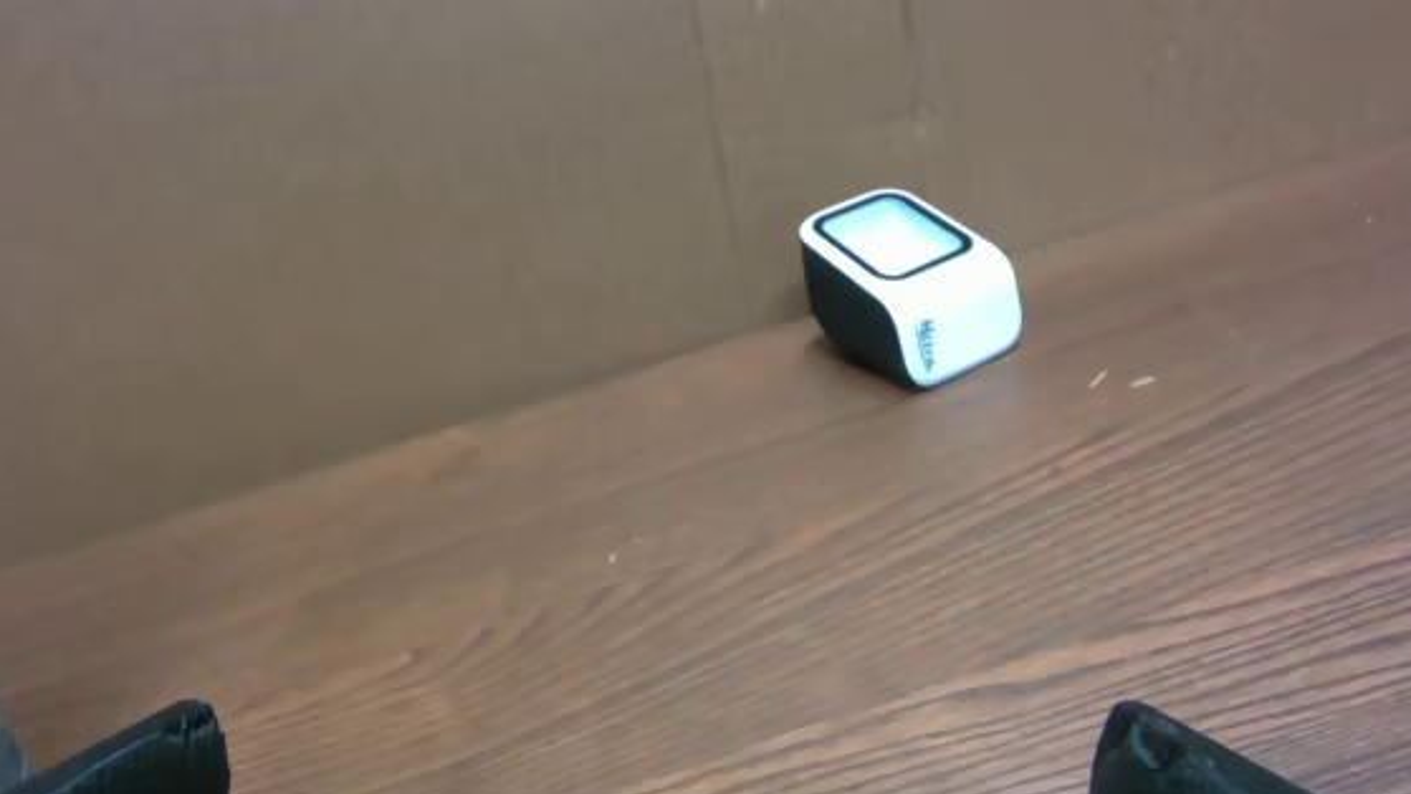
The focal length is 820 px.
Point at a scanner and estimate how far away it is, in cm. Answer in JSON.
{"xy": [914, 284], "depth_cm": 47.1}
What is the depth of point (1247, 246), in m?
0.54
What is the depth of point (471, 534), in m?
0.48
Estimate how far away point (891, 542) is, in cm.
37.9
